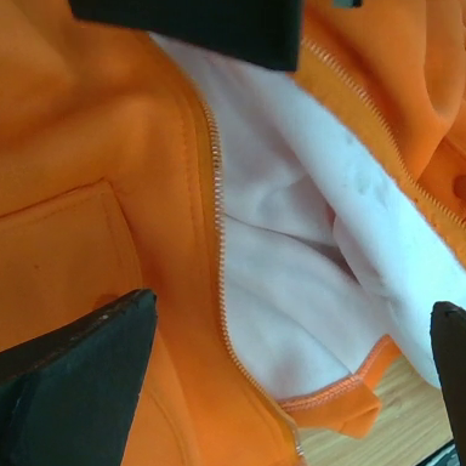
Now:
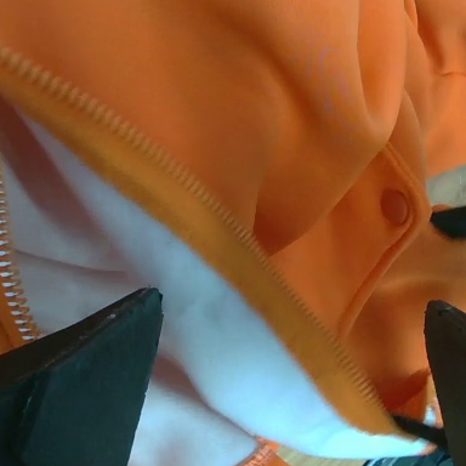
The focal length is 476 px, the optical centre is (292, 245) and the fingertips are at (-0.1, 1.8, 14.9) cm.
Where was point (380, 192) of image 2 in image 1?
[453, 177]
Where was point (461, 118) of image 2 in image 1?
out of view
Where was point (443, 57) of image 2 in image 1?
out of view
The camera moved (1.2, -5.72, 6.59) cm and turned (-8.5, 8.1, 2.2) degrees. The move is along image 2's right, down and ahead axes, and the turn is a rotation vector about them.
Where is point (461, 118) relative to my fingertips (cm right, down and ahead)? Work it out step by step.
In image 1: out of view, so can't triangulate
Estimated depth ≈ 35.0 cm
Right of the camera ≈ 12.5 cm
Down from the camera ≈ -9.5 cm
Offset = (right, down, depth) - fingertips = (12.5, -9.5, 35.0) - (-0.1, 1.8, 14.9) = (12.6, -11.3, 20.1) cm
Would the fingertips close on that exact spot? no
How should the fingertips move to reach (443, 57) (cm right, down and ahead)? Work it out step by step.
In image 1: out of view, so can't triangulate
Estimated depth ≈ 31.3 cm
Right of the camera ≈ 10.0 cm
Down from the camera ≈ -12.5 cm
Offset = (right, down, depth) - fingertips = (10.0, -12.5, 31.3) - (-0.1, 1.8, 14.9) = (10.1, -14.3, 16.4) cm
Would the fingertips close on that exact spot? no
